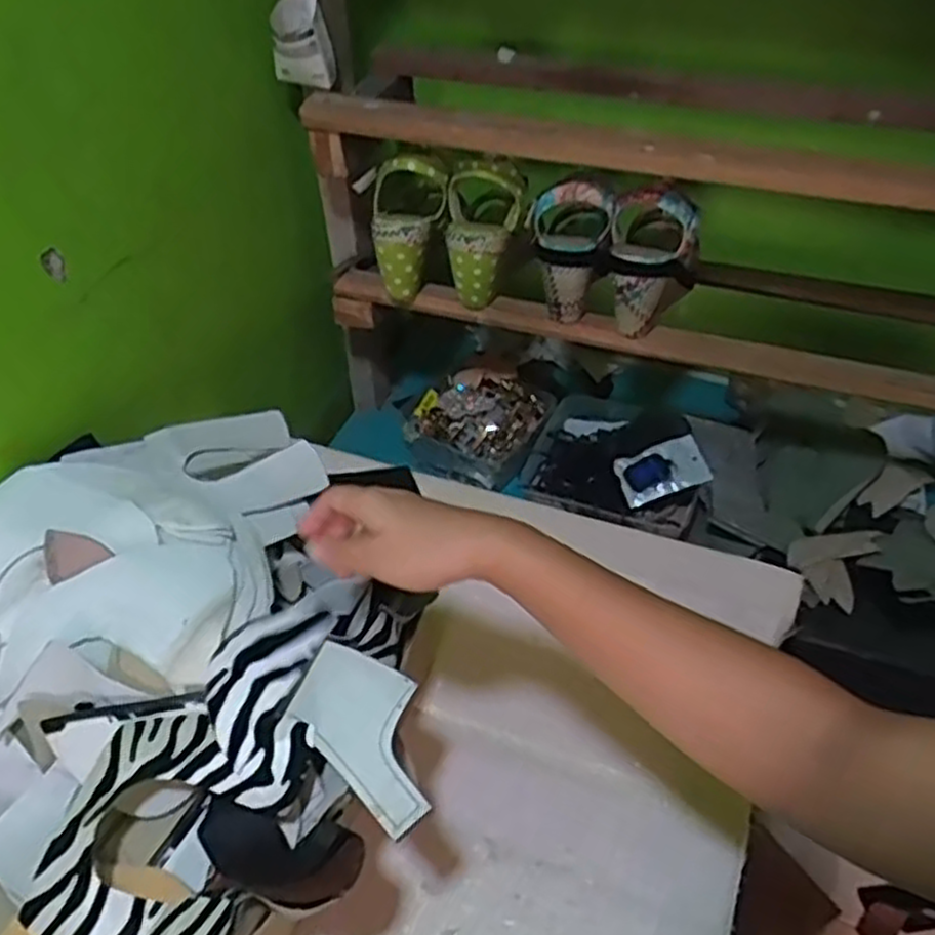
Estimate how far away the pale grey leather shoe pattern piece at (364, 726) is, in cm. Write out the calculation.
Opposite edges: (308, 669), (431, 810)
Real size across the view ≈ 11.0 cm
Apparent size = √((431 − 308)² + (810 − 669)²) = 187 px
Focal length ≈ 800 px
Distance from the camera = focal length × real size ÷ apparent size = 800 × 11.0 ÷ 187 = 47.1 cm
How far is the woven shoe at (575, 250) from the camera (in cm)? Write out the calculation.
Opposite edges: (597, 181), (551, 317)
Real size across the view ≈ 14.5 cm
Apparent size = √((597 − 551)² + (317 − 181)²) = 144 px
Distance from the camera = focal length × real size ÷ apparent size = 800 × 14.5 ÷ 144 = 80.6 cm
